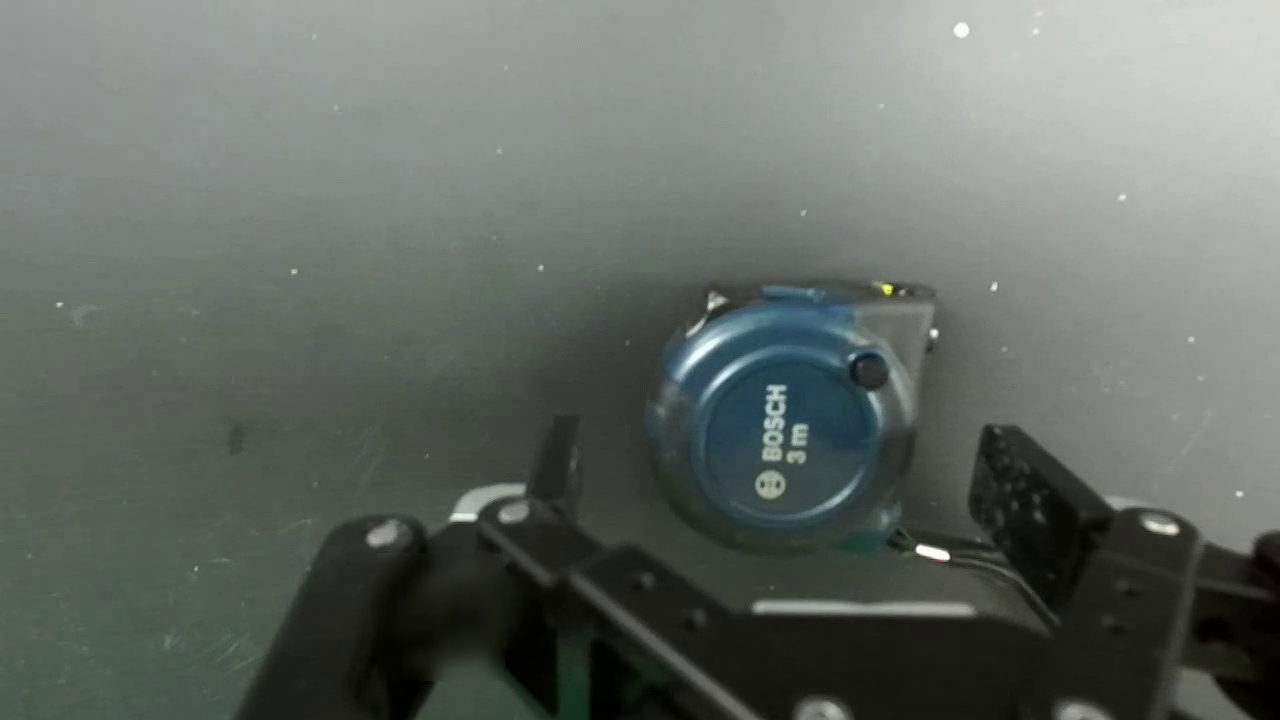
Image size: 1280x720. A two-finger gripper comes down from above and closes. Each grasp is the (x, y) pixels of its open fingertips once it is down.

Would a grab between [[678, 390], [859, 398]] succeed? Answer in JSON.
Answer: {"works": false, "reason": "too_narrow"}

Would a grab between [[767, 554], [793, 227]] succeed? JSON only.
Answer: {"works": true}

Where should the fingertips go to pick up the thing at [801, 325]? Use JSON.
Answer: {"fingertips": [[607, 389], [933, 404]]}

